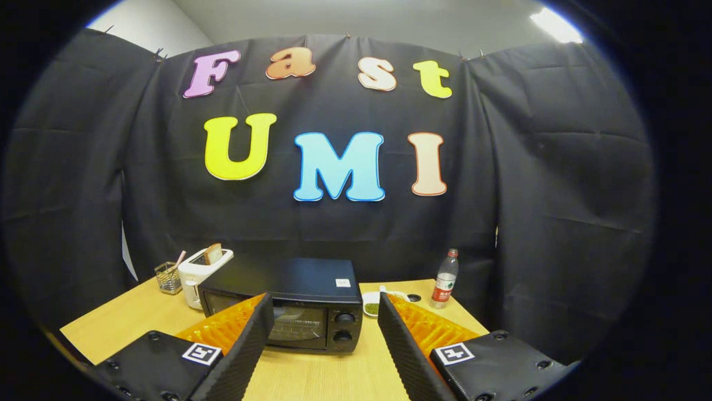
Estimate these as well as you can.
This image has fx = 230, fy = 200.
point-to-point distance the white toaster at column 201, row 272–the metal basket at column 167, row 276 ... 260 millimetres
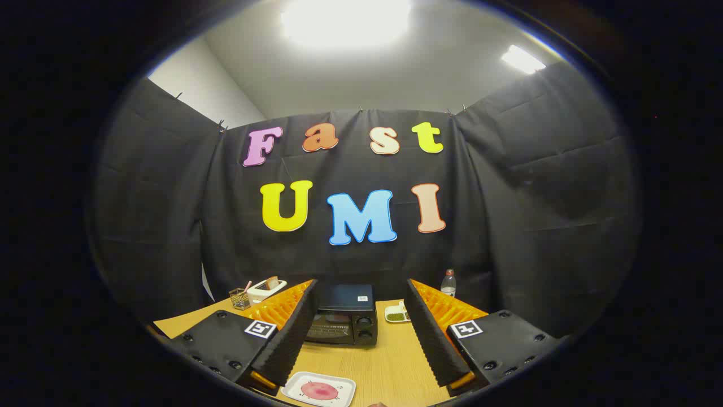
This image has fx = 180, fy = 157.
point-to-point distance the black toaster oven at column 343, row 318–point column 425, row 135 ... 1247 millimetres
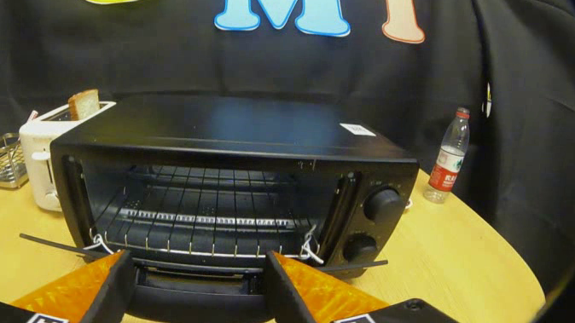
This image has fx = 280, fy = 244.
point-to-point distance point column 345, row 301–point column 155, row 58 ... 686 millimetres
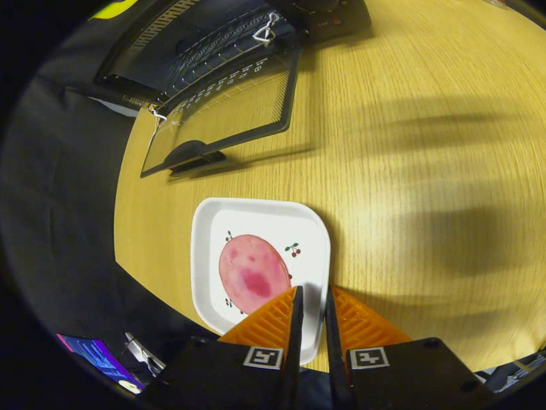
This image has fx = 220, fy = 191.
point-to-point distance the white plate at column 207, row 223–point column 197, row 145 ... 86 millimetres
